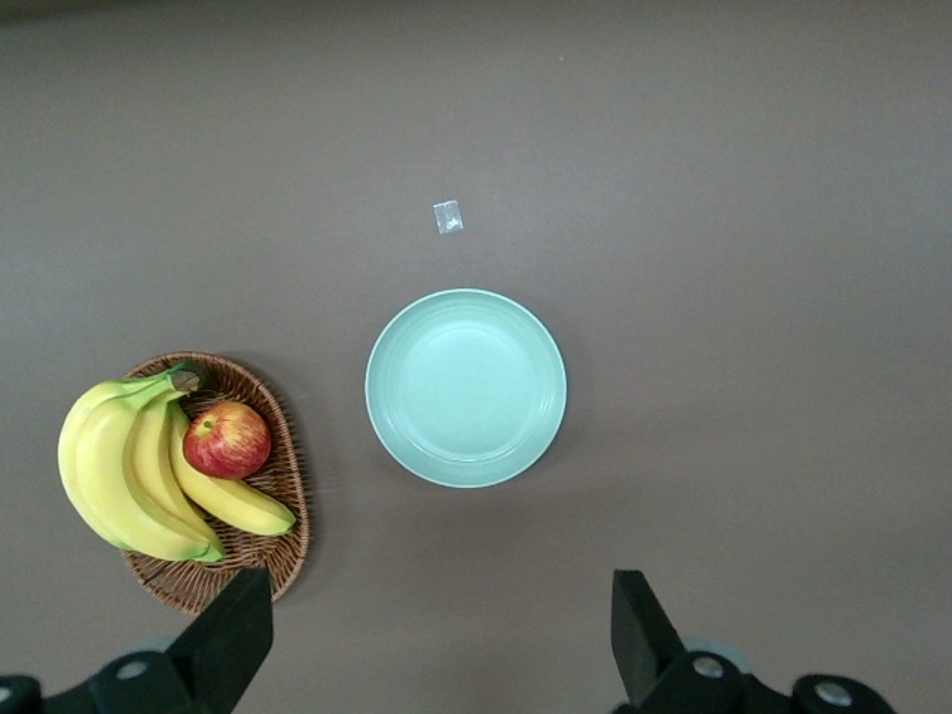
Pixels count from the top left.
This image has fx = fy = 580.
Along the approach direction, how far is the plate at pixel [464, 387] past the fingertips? Approximately 0.423 meters.
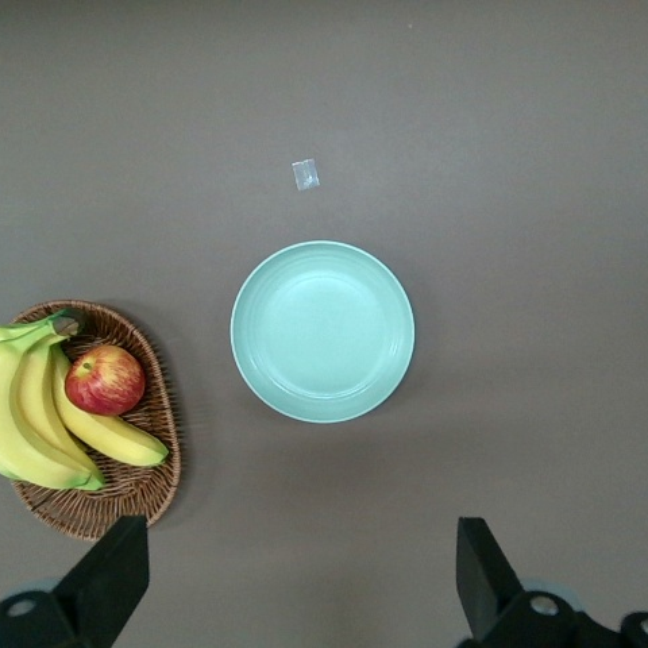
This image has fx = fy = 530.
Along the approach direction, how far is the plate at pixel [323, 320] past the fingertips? Approximately 0.421 meters.
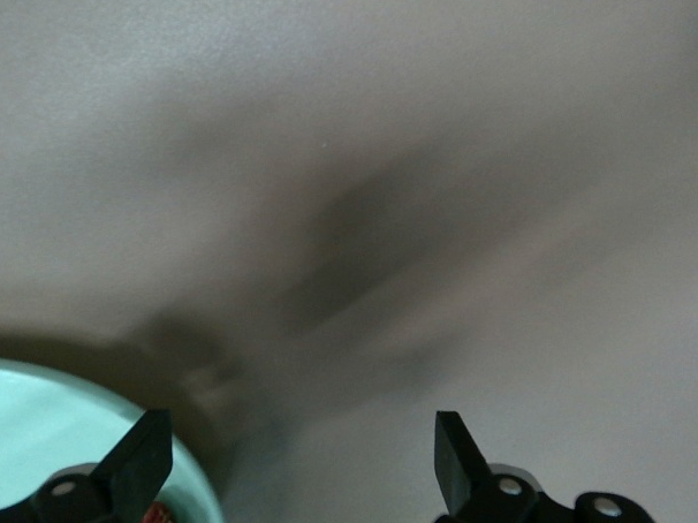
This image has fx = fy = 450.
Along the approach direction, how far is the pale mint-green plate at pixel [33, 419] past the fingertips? Approximately 0.011 meters.
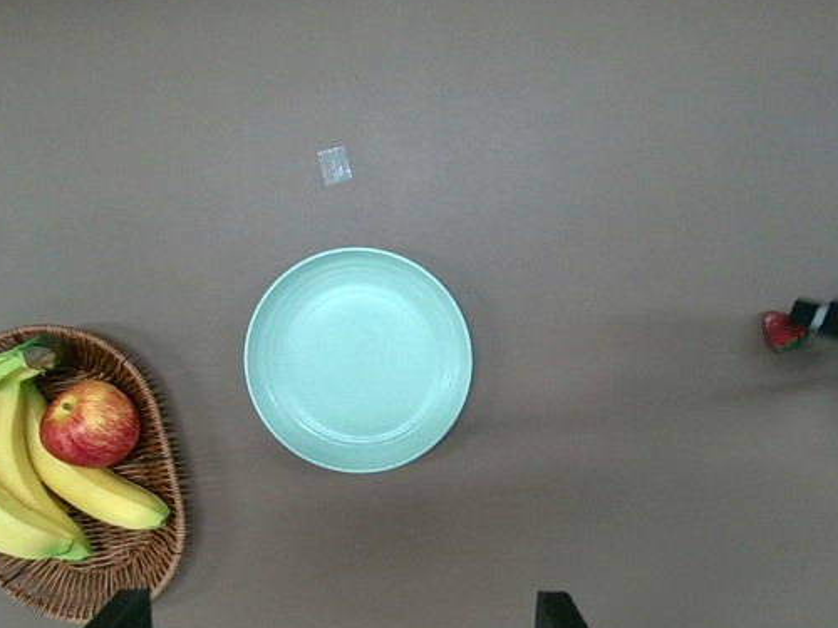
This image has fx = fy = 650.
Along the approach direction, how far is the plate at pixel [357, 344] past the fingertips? Approximately 0.422 meters.
